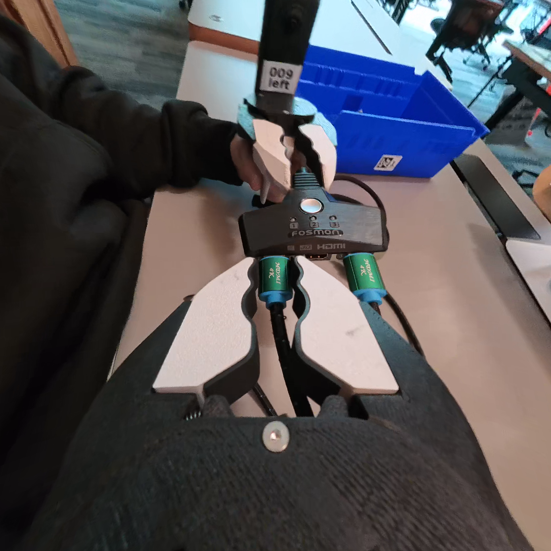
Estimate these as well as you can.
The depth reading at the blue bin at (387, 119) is 32 cm.
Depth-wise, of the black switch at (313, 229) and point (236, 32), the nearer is the black switch at (313, 229).
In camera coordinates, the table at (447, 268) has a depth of 36 cm.
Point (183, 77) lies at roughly 46 cm from the camera.
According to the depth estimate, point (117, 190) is 29 cm from the camera.
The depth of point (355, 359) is 7 cm.
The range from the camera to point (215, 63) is 51 cm.
